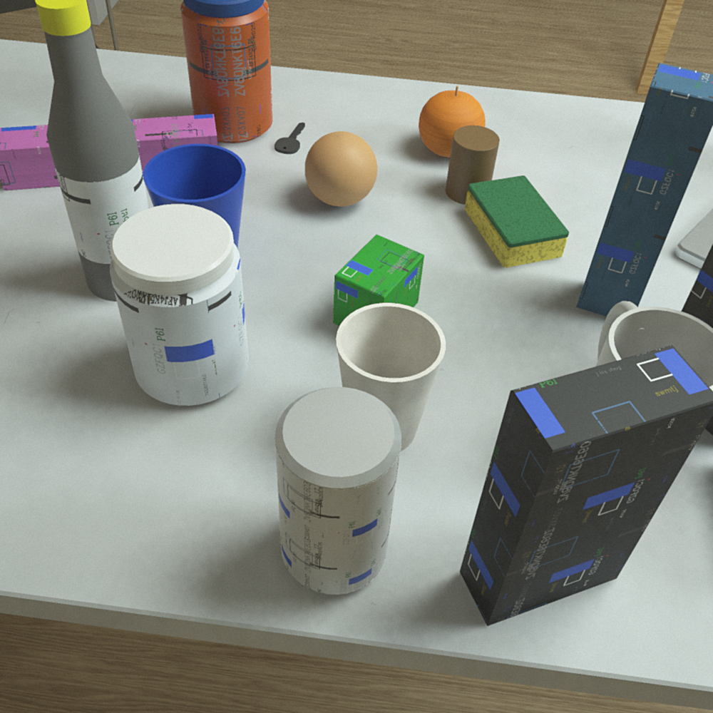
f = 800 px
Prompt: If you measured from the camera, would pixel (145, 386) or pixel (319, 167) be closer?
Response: Pixel (145, 386).

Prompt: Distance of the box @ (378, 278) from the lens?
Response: 60.1 centimeters.

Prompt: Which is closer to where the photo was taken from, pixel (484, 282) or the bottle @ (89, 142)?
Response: The bottle @ (89, 142).

